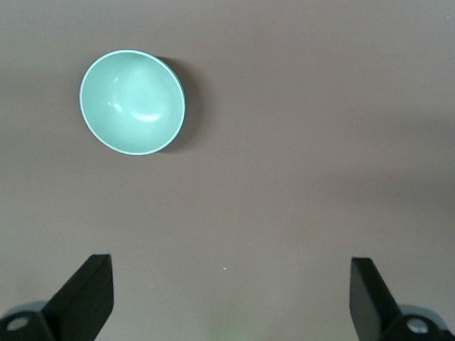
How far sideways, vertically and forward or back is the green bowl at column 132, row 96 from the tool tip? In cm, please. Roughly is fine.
Left: 16 cm, up: 4 cm, forward: 40 cm.
